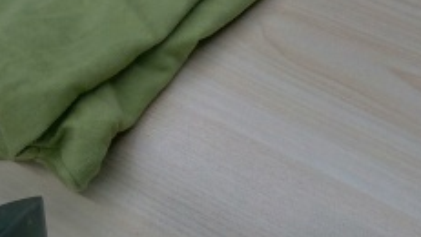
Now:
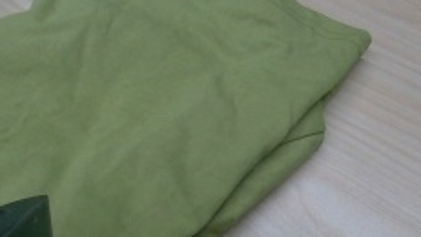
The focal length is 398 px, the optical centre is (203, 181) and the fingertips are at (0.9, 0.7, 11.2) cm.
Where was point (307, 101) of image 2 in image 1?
out of view
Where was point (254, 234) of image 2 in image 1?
[219, 66]
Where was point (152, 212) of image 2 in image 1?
[102, 29]
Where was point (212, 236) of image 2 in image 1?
[172, 61]
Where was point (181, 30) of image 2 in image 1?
out of view
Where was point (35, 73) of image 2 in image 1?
out of view
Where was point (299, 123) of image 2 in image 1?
out of view
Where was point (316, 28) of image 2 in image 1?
out of view
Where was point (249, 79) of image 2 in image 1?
out of view
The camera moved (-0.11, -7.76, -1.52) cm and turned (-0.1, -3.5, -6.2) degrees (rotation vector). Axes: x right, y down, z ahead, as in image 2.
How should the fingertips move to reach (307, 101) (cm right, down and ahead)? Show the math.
In image 1: out of view, so can't triangulate
Depth: about 20.7 cm
Right of the camera = (x - centre x) * depth / focal length = (307 - 203) * 20.7 / 398 = 5.4 cm
Down from the camera = (y - centre y) * depth / focal length = (101 - 181) * 20.7 / 398 = -4.2 cm
From the fingertips = (right, down, depth) - fingertips = (5.4, -4.2, 20.7) - (0.9, 0.7, 11.2) = (4.5, -4.9, 9.5) cm
Would the fingertips close on that exact spot? no
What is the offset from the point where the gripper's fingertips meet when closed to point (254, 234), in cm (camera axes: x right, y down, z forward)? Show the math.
In image 1: (219, 66)
Lens distortion: small
Without the rotation = (219, 66) rotated by (0.1, 3.5, 6.2) degrees = (256, 68)
Parallax in y = 68 - 234 = -166 px
Pixels from centre = 68 - 181 = -113 px
Depth = (focal length * move down - pixels from centre * move ahead) / parallax = (398 * (-7.76) - (-113) * (-1.52)) / (-166) = (-3088.48 - 171.76) / (-166) = -3260.24 / (-166) = 19.6 cm
Right of the camera = (x - centre x) * depth / focal length = (254 - 203) * 19.6 / 398 = 2.5 cm
Down from the camera = (y - centre y) * depth / focal length = (234 - 181) * 19.6 / 398 = 2.6 cm
From the fingertips = (right, down, depth) - fingertips = (2.5, 2.6, 19.6) - (0.9, 0.7, 11.2) = (1.6, 1.9, 8.4) cm
Would the fingertips close on that exact spot? no
